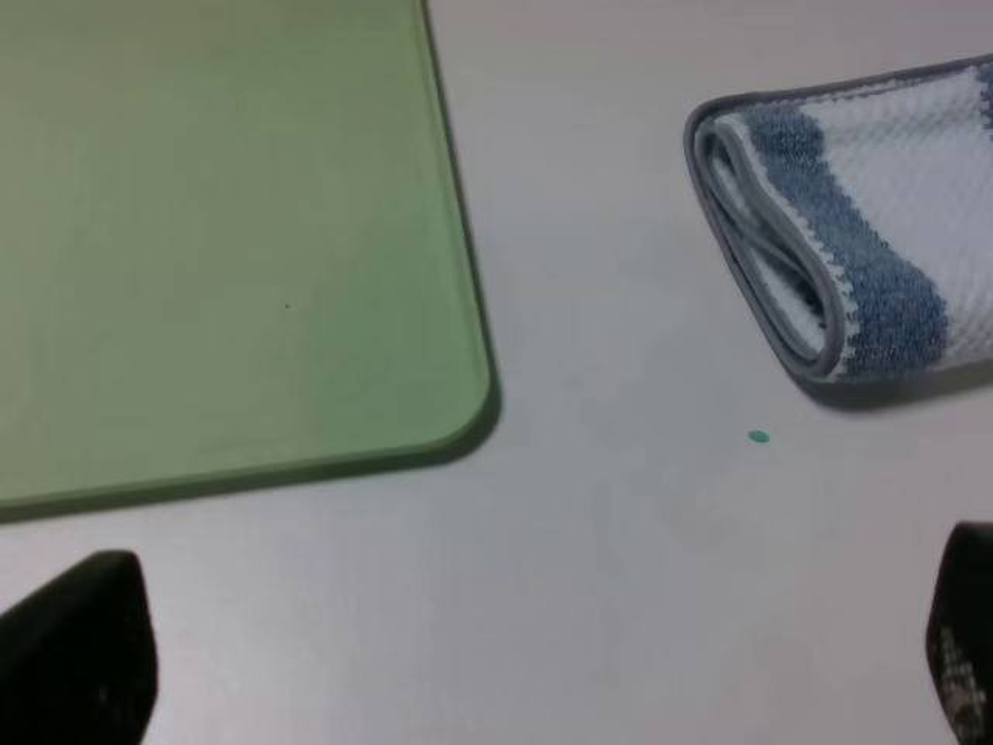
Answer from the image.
**Question:** How far away is the towel near (846, 193) from the hand's fingertips, in millimeters?
**Answer:** 371

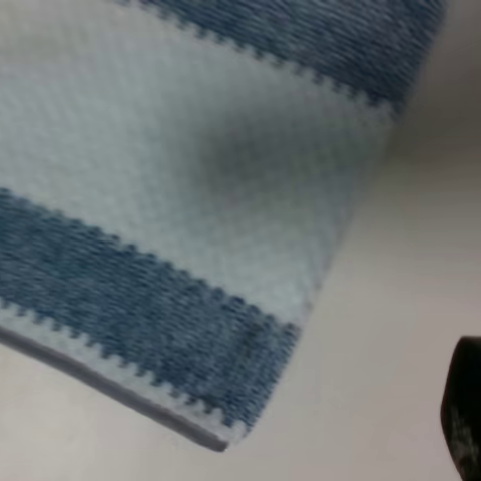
**Question:** How far away is the towel near (119, 185) from the hand's fingertips, in millimeters?
**Answer:** 139

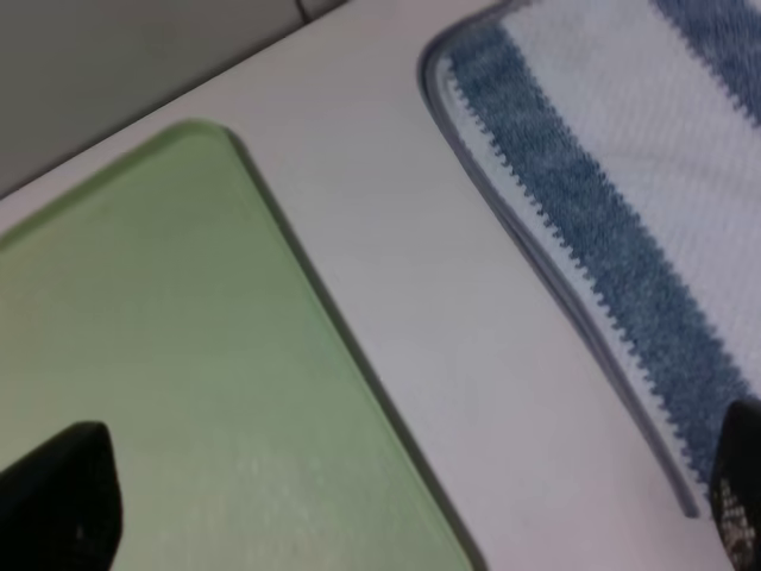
**Question:** How far away is the towel near (598, 119) from the hand's fingertips, in millimeters?
**Answer:** 377

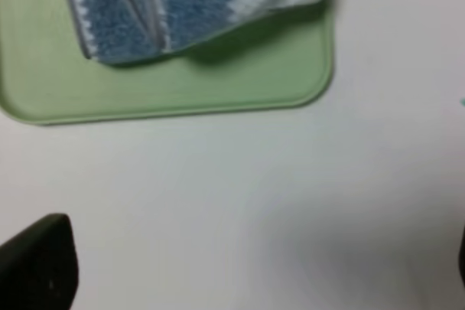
**Question:** How far away is the tray near (272, 63) from the hand's fingertips, in millimeters?
**Answer:** 260

